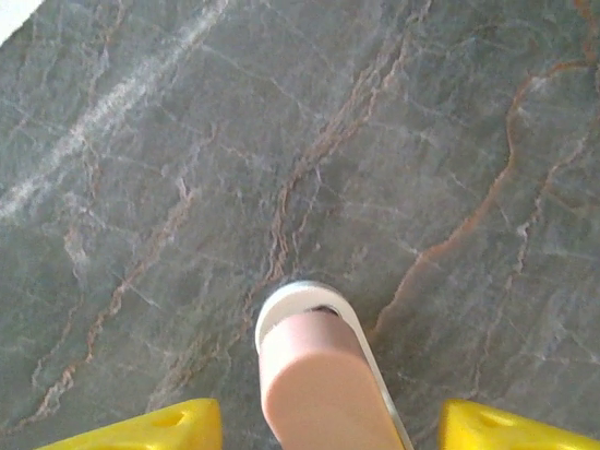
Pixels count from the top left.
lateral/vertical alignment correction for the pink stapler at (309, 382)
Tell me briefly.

Jog 4 mm to the left and 18 mm up.

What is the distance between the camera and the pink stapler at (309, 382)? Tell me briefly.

The camera is 77 mm from the pink stapler at (309, 382).

